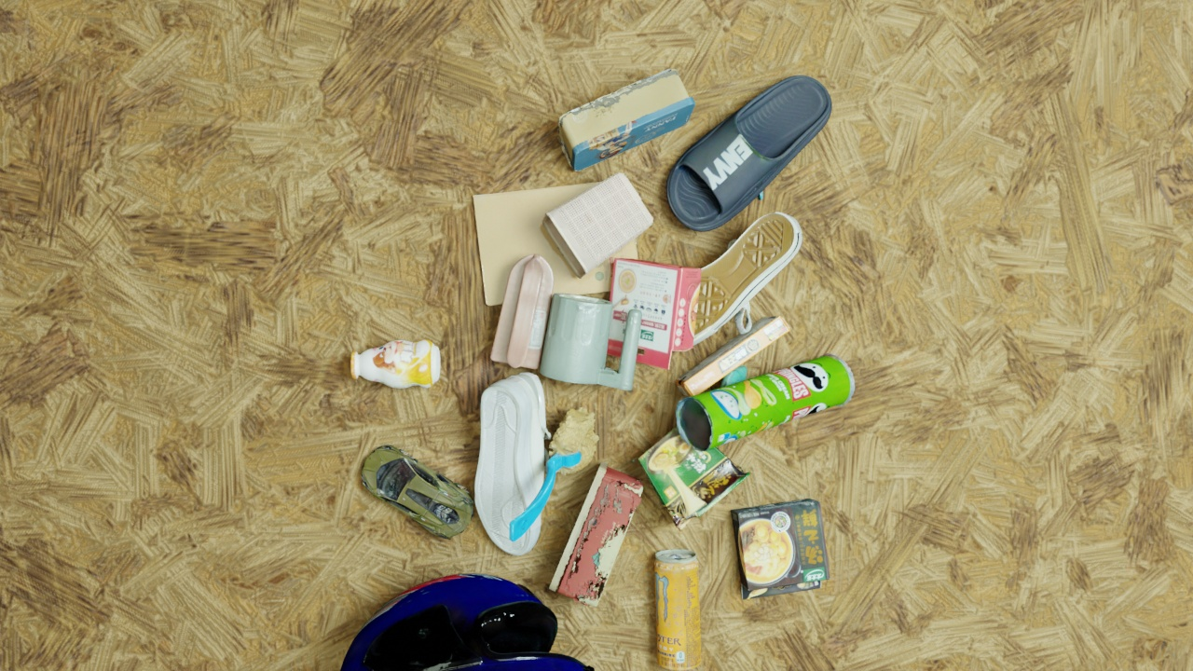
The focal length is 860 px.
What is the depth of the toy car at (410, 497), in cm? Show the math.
Edge pixels: (364, 460), (470, 523)
True span across the view ~ 15.9 cm
Span in pixels = sqrt((470 - 364)**2 + (523 - 460)**2) = 123 px
Distance from the camera = focal length * true span / span in pixels = 860 * 15.9 / 123 = 111.2 cm
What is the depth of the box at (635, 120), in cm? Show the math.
Edge pixels: (563, 146), (687, 91)
True span across the view ~ 17.4 cm
Span in pixels = sqrt((687 - 563)**2 + (146 - 91)**2) = 136 px
Distance from the camera = focal length * true span / span in pixels = 860 * 17.4 / 136 = 110.0 cm
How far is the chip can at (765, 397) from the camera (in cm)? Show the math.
Edge pixels: (677, 429), (853, 375)
True span across the view ~ 23.1 cm
Span in pixels = sqrt((853 - 677)**2 + (429 - 375)**2) = 184 px
Distance from the camera = focal length * true span / span in pixels = 860 * 23.1 / 184 = 108.0 cm
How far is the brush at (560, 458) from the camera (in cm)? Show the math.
Edge pixels: (580, 408), (516, 541)
True span across the view ~ 17.7 cm
Span in pixels = sqrt((580 - 516)**2 + (541 - 408)**2) = 148 px
Distance from the camera = focal length * true span / span in pixels = 860 * 17.7 / 148 = 102.9 cm
